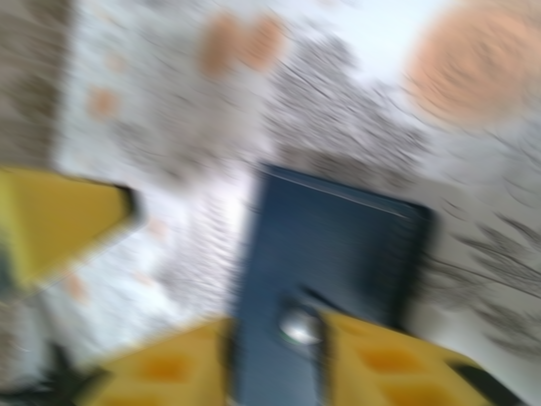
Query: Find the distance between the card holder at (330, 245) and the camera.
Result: Around 4.6in
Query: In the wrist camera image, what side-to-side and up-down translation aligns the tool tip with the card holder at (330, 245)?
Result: 0.8in right, 0.3in up
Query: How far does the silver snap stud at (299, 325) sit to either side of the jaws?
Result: 0.3in right
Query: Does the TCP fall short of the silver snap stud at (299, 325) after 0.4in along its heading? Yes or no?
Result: Yes
